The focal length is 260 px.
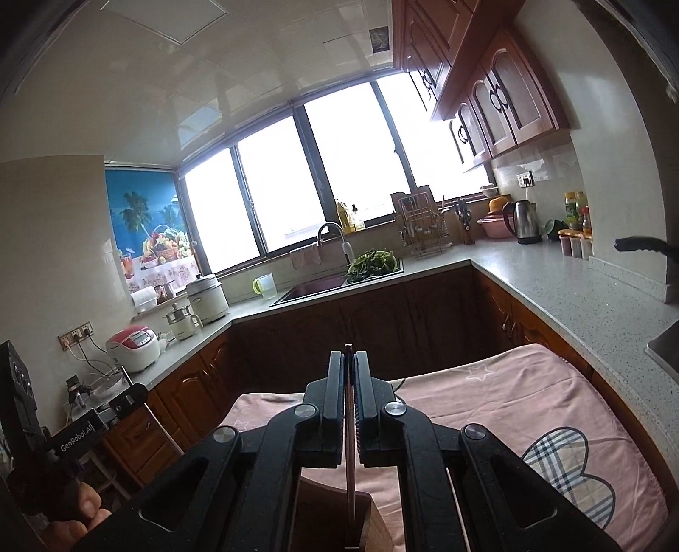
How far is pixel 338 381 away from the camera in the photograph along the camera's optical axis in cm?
9.6

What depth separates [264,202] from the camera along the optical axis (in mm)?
2092

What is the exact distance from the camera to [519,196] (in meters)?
1.344

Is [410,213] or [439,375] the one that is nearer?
[439,375]

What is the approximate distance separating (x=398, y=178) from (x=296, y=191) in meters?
0.822

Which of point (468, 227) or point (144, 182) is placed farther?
point (144, 182)

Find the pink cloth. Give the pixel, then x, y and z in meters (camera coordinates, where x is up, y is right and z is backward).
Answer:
(509,395), at (-0.192, 0.305, -0.387)

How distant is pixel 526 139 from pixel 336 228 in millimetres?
1403

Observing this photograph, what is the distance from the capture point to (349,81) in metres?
1.618

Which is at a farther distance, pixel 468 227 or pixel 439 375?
pixel 468 227

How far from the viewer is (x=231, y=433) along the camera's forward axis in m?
0.062

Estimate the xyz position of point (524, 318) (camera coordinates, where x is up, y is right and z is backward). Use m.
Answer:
(-0.083, 0.553, -0.665)

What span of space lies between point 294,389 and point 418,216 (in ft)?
4.415

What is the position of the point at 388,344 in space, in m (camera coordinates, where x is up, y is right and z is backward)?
(-0.289, 0.238, -1.391)

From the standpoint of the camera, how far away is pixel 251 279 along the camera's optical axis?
6.862ft

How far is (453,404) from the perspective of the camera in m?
0.435

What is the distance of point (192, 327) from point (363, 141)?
5.992 ft

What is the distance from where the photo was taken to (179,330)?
4.531 feet
